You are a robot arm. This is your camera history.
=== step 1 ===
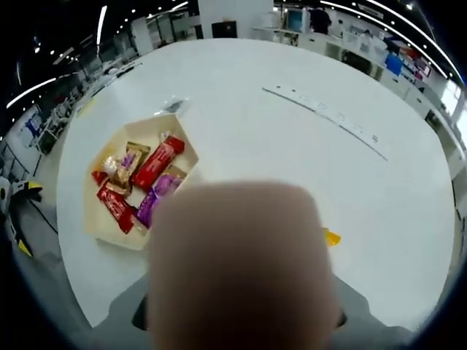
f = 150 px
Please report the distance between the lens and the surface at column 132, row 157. Estimated at 18.2cm.
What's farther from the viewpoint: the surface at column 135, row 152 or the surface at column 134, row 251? The surface at column 135, row 152 is the more distant one.
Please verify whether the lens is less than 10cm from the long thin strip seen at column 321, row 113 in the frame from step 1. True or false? False.
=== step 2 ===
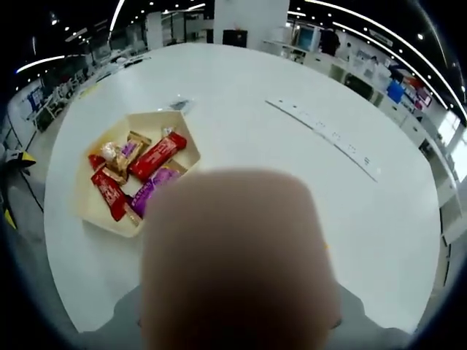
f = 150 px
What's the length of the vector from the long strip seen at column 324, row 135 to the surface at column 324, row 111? 11.5cm or so.
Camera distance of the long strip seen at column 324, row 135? Close to 26.3cm.
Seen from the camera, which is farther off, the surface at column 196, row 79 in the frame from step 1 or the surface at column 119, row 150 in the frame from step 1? the surface at column 196, row 79 in the frame from step 1
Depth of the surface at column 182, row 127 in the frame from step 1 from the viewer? 18.8cm from the camera.
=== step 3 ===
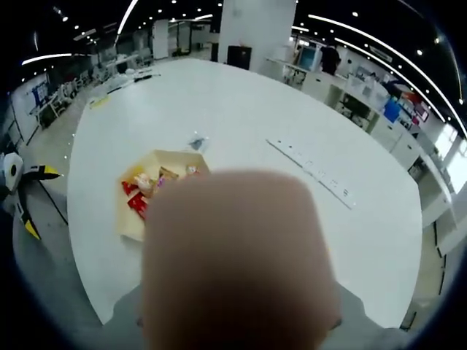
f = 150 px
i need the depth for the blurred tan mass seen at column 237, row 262 Roughly 7.1cm.
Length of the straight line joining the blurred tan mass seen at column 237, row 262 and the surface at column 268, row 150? Around 34.3cm, point to point.
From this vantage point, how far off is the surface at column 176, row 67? Its depth is about 101.3cm.
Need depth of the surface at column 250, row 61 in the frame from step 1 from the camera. About 41.3cm from the camera.
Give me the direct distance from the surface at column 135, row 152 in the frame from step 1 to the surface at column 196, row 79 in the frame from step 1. Roughly 27.8cm.
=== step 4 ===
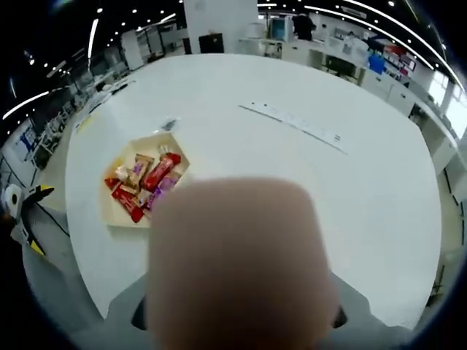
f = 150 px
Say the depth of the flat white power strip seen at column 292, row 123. 32.4cm from the camera.
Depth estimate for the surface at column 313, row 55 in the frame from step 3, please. Approximately 146.3cm.
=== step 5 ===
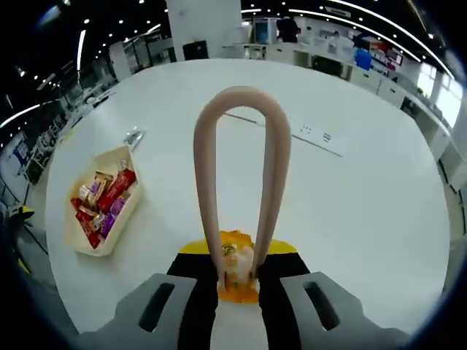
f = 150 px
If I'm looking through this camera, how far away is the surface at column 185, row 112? That's 33.6cm.
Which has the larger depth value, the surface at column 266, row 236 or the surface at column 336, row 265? The farther one is the surface at column 336, row 265.
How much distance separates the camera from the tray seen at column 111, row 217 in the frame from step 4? 20.0cm from the camera.
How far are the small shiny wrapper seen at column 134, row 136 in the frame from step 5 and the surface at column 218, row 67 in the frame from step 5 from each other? It's about 56.4cm.
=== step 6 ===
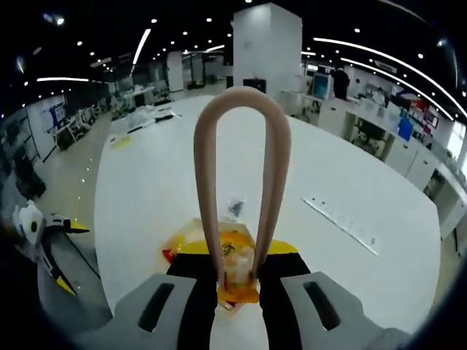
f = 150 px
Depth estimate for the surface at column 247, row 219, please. Its depth is about 35.6cm.
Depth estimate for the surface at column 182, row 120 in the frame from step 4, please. Somewhere near 36.3cm.
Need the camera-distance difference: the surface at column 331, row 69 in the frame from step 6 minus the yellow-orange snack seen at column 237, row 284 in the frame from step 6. 320.6cm.
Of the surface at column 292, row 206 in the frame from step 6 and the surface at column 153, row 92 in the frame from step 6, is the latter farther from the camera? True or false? True.
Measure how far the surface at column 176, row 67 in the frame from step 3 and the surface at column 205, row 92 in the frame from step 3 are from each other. About 75.2cm apart.
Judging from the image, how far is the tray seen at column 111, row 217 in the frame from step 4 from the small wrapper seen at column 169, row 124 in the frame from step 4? My estimate is 25.1cm.
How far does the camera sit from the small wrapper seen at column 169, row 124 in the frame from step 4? Somewhere near 34.1cm.
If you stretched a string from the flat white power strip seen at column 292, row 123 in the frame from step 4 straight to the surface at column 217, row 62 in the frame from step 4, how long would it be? Best guess: 69.2cm.
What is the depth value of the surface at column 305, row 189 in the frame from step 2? It's 15.1cm away.
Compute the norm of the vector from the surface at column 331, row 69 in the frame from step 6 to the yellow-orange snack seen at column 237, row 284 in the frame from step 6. Around 537.3cm.
